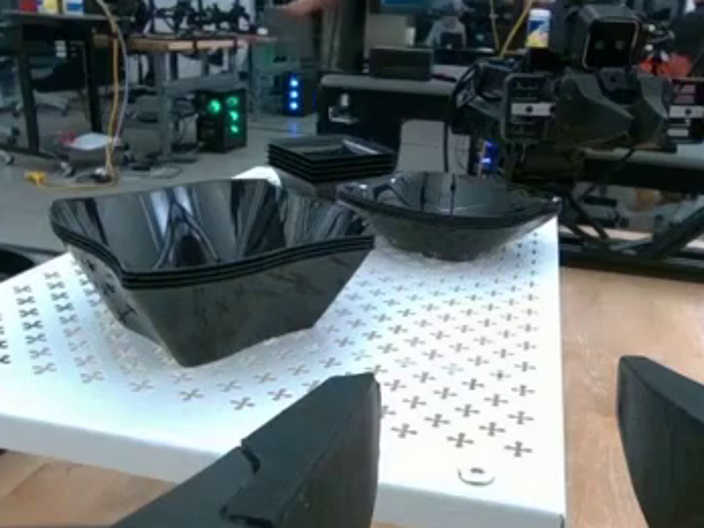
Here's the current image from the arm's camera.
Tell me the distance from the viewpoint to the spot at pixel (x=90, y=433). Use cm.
19 cm.

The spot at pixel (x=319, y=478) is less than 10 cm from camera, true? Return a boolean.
True

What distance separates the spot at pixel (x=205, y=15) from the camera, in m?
5.56 m.

